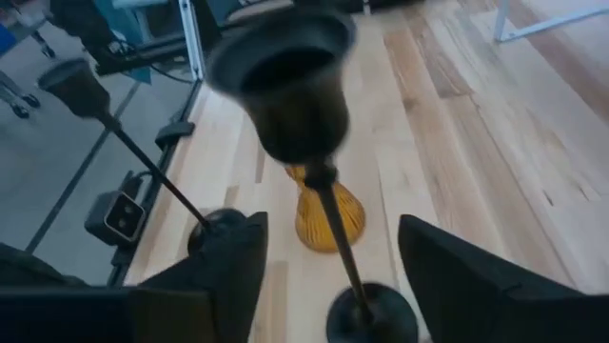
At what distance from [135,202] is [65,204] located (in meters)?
1.921

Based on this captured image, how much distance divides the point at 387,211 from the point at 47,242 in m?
2.025

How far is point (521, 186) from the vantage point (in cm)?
27.9

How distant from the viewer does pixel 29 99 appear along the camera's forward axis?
284.3 cm

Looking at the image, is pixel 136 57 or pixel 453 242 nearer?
pixel 453 242

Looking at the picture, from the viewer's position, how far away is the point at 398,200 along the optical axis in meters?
0.302

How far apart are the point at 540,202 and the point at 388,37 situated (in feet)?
1.128

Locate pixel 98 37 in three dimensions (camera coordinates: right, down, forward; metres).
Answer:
(-0.429, -0.281, 0.634)

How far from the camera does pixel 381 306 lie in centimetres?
23.8

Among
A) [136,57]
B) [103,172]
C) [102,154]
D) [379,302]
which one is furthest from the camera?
[102,154]

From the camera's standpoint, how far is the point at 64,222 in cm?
171.5

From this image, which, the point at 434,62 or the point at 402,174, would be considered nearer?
the point at 402,174

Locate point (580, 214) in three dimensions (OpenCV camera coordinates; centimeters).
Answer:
(22.6, 3.4, 25.0)

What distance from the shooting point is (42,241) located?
1.662 m

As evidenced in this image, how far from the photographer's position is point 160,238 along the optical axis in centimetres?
34.6

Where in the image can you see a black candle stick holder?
[284,86]

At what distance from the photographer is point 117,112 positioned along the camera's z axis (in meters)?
2.387

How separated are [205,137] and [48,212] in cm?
195.2
